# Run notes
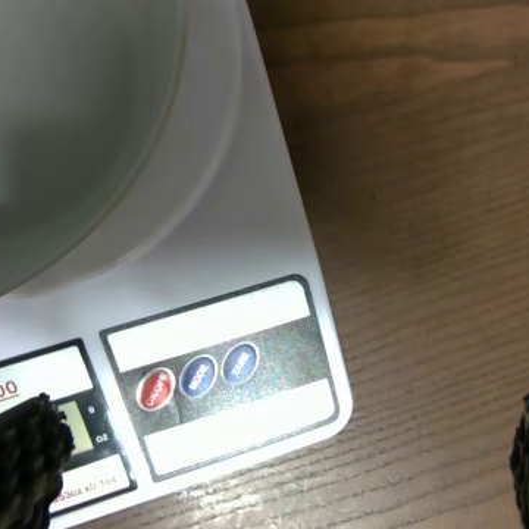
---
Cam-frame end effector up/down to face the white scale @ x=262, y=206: up
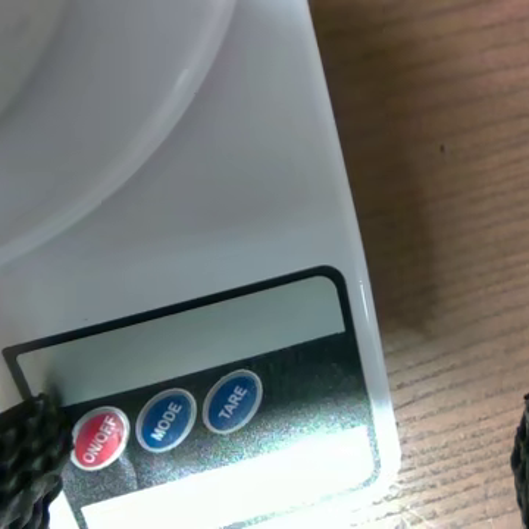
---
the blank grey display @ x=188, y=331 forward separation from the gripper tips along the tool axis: 1.0 centimetres
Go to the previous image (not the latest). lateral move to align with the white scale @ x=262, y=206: left by 1.0 centimetres
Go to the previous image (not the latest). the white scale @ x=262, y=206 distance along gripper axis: 7.5 centimetres
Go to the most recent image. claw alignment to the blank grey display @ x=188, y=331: left by 2.0 centimetres and up by 1.8 centimetres
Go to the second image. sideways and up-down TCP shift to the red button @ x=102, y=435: left by 3.9 centimetres and down by 0.3 centimetres
